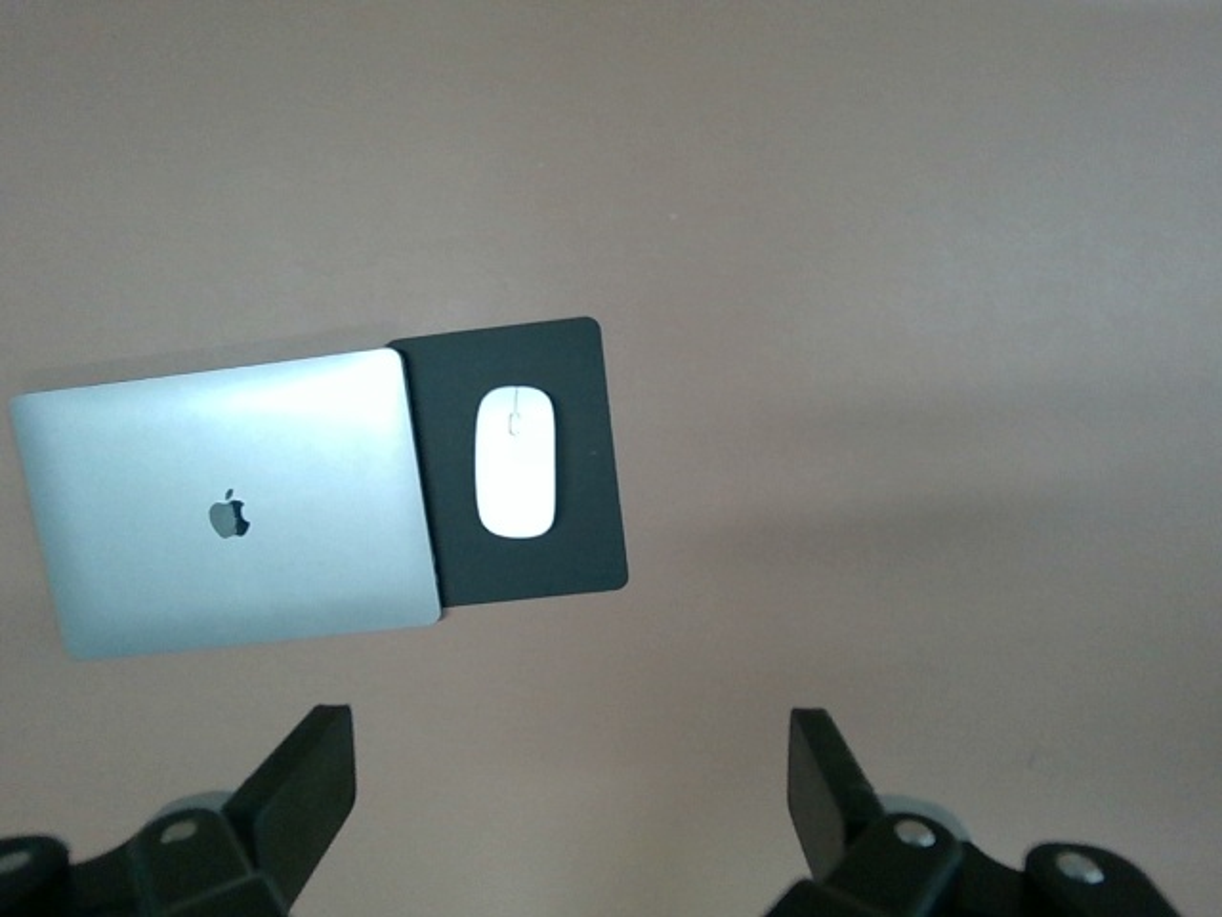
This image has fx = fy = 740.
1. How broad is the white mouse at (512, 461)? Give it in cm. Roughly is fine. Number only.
6
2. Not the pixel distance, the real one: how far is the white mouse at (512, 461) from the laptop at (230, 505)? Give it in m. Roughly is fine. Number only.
0.22
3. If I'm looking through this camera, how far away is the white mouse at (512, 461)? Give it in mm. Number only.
542
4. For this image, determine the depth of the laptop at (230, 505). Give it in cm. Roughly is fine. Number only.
56
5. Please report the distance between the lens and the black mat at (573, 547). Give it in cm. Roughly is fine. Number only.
57
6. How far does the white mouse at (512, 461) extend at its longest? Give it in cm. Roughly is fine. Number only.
11
